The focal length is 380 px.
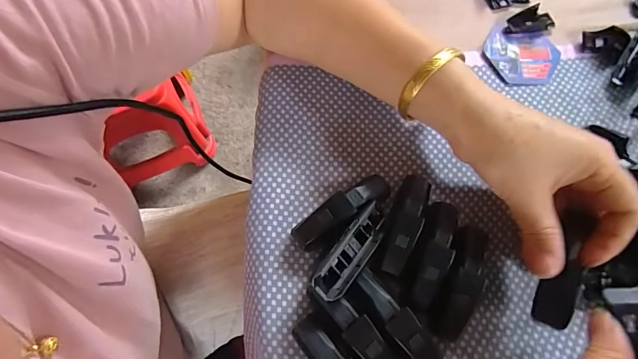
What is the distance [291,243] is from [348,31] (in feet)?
0.488

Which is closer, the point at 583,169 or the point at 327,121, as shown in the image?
the point at 583,169

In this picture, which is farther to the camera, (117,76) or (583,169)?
(117,76)

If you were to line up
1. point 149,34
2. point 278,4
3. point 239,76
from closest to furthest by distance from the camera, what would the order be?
point 149,34 → point 278,4 → point 239,76

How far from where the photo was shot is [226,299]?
35.5 cm

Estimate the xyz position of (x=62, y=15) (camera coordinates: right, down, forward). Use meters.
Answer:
(-0.130, -0.083, 0.193)

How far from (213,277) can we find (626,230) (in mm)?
303

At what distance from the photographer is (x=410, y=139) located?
0.286m

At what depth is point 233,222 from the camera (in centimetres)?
34.0

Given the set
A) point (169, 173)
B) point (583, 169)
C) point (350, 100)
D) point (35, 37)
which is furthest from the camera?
point (169, 173)

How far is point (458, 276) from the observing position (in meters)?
0.229

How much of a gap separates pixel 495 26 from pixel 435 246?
0.688 ft

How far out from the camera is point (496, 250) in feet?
0.855

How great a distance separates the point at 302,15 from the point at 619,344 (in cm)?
26.3

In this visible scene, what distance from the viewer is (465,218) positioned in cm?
26.5

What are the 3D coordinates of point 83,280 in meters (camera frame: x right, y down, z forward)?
(-0.142, 0.061, 0.230)

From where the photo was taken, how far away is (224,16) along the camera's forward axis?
271 millimetres

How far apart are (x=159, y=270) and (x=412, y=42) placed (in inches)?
11.89

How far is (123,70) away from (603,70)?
0.363 m

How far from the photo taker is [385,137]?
0.287 metres

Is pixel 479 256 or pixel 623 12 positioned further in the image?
pixel 623 12

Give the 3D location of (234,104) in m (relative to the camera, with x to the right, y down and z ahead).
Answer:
(-0.271, -0.239, 1.219)

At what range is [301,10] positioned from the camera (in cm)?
26.2
